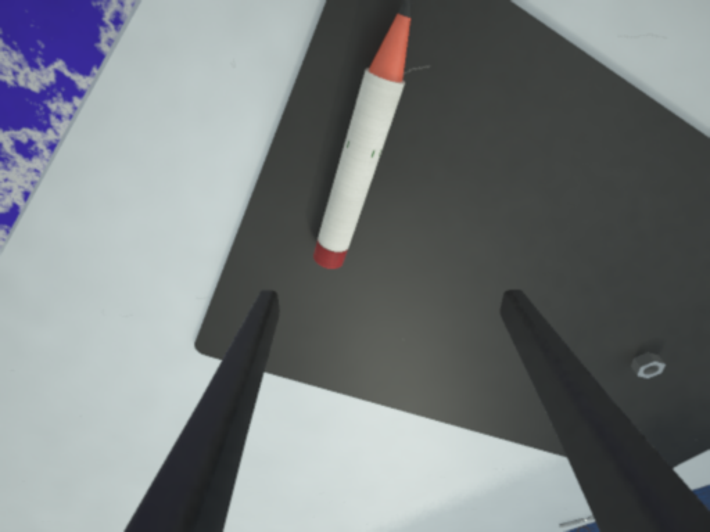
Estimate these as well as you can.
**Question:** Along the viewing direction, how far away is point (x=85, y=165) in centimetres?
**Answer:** 18.9 cm

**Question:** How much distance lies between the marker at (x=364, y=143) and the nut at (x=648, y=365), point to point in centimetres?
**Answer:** 25.3 cm

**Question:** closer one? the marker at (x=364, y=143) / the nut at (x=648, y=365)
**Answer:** the marker

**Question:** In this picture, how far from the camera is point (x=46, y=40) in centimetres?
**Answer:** 85.5 cm

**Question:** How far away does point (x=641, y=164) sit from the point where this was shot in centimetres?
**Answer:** 19.3 cm

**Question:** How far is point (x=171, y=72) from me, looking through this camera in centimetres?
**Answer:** 16.6 cm

